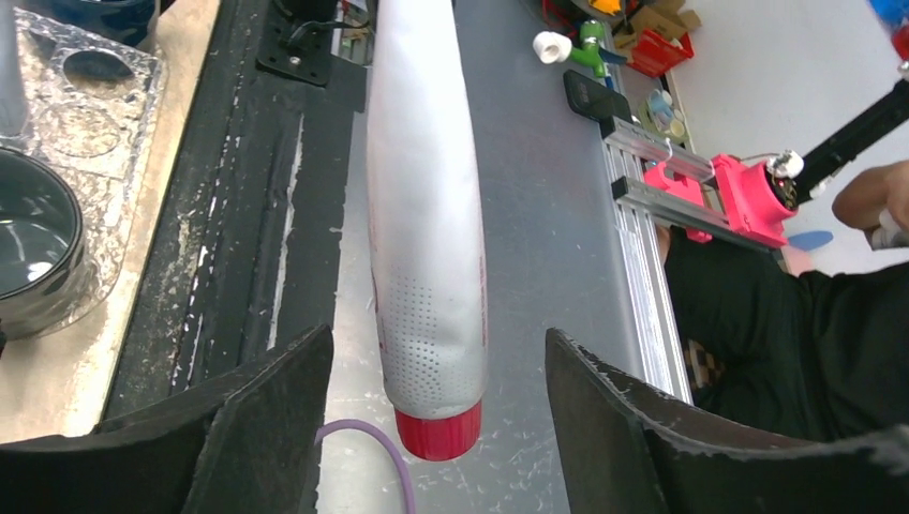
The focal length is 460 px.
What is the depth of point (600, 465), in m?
0.090
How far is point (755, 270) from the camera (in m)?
0.852
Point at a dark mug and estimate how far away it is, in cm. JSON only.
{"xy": [33, 246], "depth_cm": 29.8}
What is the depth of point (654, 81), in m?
2.818
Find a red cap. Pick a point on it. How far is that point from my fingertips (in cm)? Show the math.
Where the fingertips would meet: pixel (437, 335), depth ≈ 14.8 cm
Red cap: pixel (437, 432), depth ≈ 13.0 cm
Ahead = object depth − fingertip depth = 13.0 − 14.8 = -1.8 cm
Right of the fingertips ≈ 0.1 cm
Down from the fingertips ≈ 2.4 cm
Distance = √(ahead² + right² + down²) = √((-1.8)² + 0.1² + 2.4²) = 3.0 cm
